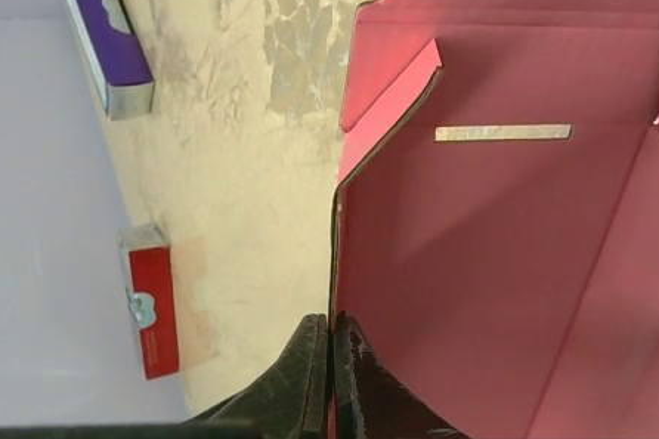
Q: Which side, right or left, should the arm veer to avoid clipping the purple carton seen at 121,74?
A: right
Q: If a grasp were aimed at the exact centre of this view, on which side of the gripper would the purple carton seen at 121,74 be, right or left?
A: left
